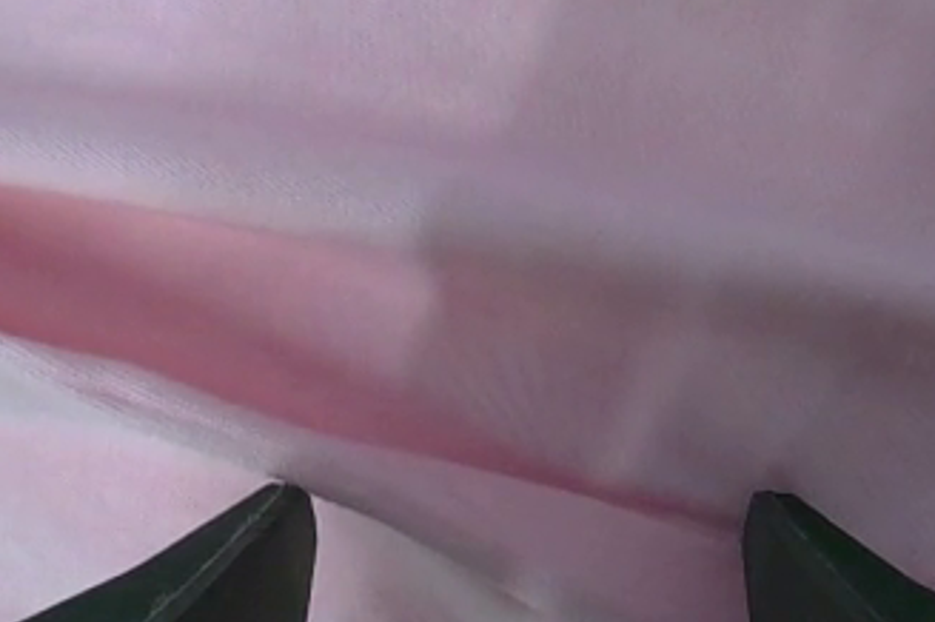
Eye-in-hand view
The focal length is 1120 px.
[request] Locate a pink cloth with one point. If it isn't there, say "missing".
[reply] (568, 41)
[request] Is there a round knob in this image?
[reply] no
